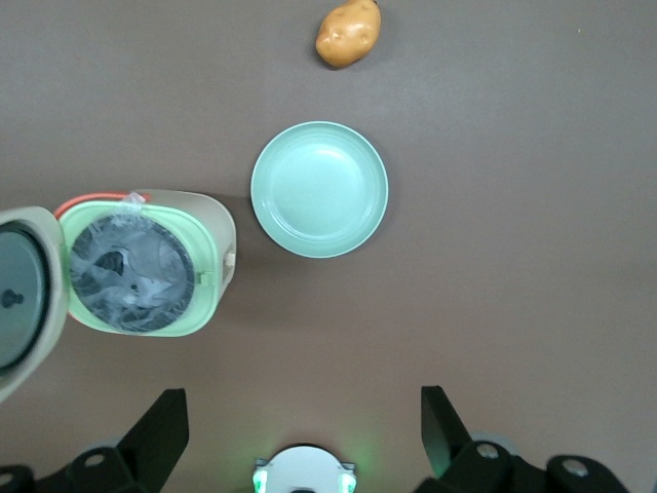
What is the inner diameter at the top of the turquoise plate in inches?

7.3 inches

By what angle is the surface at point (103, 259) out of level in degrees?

8°

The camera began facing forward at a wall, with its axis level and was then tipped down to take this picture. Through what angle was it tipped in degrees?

74°

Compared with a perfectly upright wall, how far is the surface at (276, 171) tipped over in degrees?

72°

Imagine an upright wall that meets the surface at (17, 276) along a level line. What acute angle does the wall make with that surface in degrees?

0°

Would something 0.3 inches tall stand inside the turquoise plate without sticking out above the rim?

Yes

